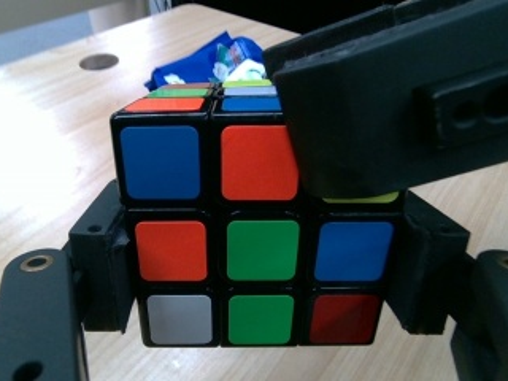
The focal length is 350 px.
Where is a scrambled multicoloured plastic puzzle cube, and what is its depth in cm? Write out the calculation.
Location: (259, 257)
Endpoints: (128, 216), (401, 210)
Span in the image = √((401 - 128)² + (216 - 210)²) = 273 px
Actual span ≈ 6.0 cm
Distance = focal length × actual span / span in the image = 350 × 6.0 / 273 = 7.7 cm
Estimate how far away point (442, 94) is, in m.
0.05
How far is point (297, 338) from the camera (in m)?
0.08
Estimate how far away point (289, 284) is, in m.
0.08
